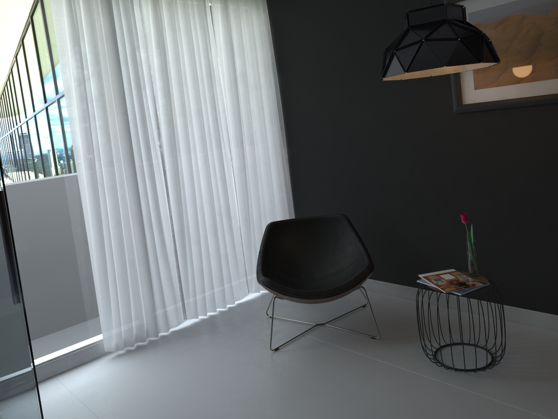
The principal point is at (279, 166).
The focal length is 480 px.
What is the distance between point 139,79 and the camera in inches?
131

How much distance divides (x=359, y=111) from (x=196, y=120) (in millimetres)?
1241

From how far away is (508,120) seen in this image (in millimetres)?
2861

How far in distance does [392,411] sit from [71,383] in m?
1.90

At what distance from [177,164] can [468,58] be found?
2105 millimetres

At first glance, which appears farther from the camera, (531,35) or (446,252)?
(446,252)

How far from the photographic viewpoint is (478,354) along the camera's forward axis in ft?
8.78

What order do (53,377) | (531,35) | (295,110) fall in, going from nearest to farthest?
(531,35)
(53,377)
(295,110)

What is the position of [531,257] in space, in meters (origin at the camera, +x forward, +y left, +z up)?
(2.88, -1.51, -0.54)

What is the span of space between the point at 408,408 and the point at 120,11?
294cm

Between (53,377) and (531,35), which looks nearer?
(531,35)

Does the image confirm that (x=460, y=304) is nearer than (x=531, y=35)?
No

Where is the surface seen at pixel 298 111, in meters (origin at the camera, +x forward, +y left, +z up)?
(4.13, -0.17, 0.48)

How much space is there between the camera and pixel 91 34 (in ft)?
10.3

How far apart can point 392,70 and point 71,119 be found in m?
2.00

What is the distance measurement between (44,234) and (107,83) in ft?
3.47

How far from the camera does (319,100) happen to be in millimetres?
3944

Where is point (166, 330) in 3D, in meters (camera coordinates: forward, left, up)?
(3.46, 0.81, -1.18)

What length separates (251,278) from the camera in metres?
4.00

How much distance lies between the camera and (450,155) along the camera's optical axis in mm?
3163

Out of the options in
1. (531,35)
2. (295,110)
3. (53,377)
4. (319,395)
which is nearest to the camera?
(319,395)

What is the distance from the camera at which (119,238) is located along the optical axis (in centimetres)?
324

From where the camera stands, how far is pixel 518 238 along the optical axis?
2.92 metres
